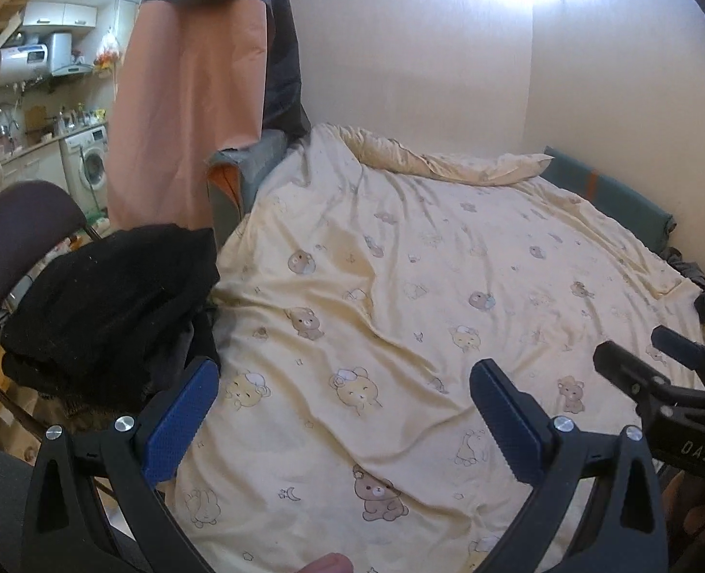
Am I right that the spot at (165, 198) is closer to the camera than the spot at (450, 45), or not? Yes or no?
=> yes
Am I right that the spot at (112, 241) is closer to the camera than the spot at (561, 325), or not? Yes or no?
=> yes
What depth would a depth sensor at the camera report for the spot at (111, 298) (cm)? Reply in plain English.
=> It's about 23.1 cm away.
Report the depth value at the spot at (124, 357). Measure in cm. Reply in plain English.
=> Approximately 21.5 cm.
